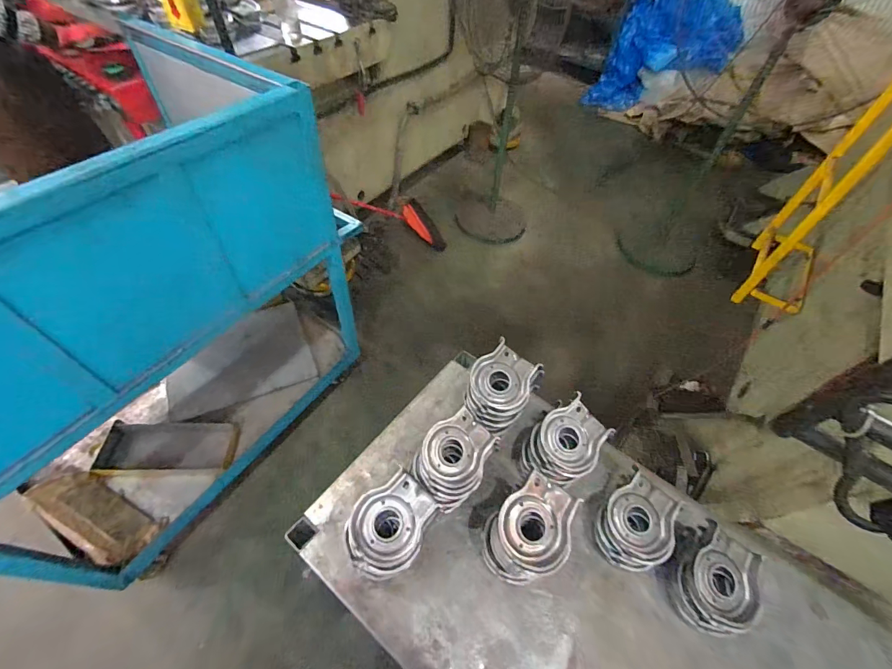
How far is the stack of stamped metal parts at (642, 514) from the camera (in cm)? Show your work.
Endpoints: (667, 495), (611, 563)
Actual size ≈ 14.6 cm
Size in the image = √((667 - 611)² + (563 - 495)²) = 88 px
Focal length ≈ 390 px
Depth = focal length · actual size / size in the image = 390 · 14.6 / 88 = 64.7 cm
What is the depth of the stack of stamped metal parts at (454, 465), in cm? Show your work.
Endpoints: (484, 427), (424, 488)
Actual size ≈ 14.6 cm
Size in the image = √((484 - 424)² + (488 - 427)²) = 86 px
Depth = focal length · actual size / size in the image = 390 · 14.6 / 86 = 66.2 cm
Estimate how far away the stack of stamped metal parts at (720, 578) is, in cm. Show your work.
Endpoints: (712, 520), (712, 634)
Actual size ≈ 17.6 cm
Size in the image = 634 - 520 = 114 px
Depth = focal length · actual size / size in the image = 390 · 17.6 / 114 = 60.2 cm
